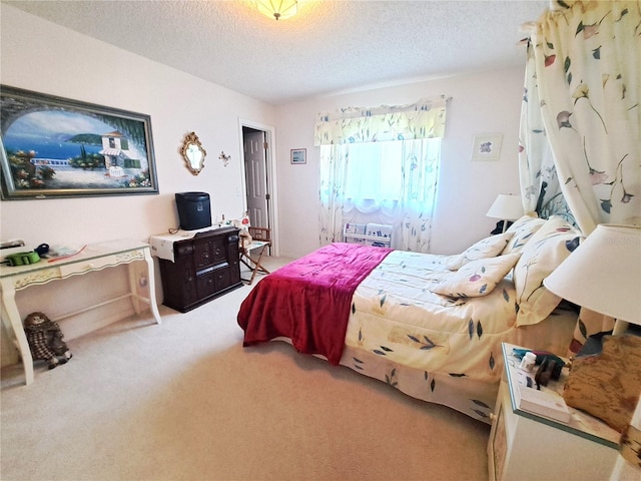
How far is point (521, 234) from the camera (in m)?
1.809
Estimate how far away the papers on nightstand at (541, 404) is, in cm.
88.2
